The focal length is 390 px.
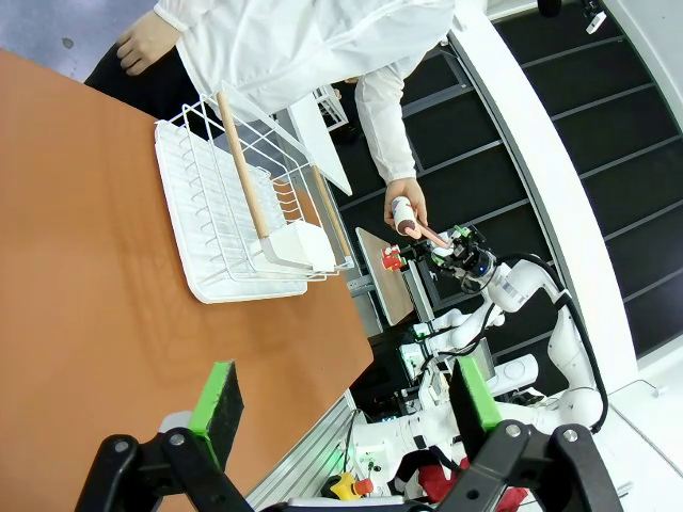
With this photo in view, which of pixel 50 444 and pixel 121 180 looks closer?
pixel 50 444

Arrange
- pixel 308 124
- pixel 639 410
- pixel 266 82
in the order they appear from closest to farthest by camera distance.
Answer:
pixel 266 82 < pixel 308 124 < pixel 639 410

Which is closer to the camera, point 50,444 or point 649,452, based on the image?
point 50,444

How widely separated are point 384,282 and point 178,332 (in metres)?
1.887

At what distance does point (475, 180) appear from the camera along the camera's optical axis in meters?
3.406

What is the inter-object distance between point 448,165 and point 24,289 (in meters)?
3.586

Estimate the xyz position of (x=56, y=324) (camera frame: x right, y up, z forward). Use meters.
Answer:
(-0.260, -0.057, 0.282)

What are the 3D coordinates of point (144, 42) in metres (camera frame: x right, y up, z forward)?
(-0.372, 0.416, 0.583)

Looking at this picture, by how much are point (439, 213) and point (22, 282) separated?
349.7 centimetres

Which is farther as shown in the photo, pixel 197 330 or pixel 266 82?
pixel 266 82

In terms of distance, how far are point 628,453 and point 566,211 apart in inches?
81.71

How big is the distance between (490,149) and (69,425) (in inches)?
145.93

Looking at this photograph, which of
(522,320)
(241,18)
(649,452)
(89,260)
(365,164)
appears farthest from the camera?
(365,164)

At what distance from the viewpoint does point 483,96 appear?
330.1cm

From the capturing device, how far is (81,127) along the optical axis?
387mm

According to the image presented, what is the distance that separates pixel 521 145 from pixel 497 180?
0.408 meters

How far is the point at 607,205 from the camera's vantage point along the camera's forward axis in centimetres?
291.4

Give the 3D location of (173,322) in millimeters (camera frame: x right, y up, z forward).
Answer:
(-207, -75, 443)

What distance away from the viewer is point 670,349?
2.632 m

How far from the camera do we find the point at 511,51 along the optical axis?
315.7 centimetres

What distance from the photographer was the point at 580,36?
9.661 ft

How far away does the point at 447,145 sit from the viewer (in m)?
3.472

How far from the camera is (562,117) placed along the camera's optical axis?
3031mm
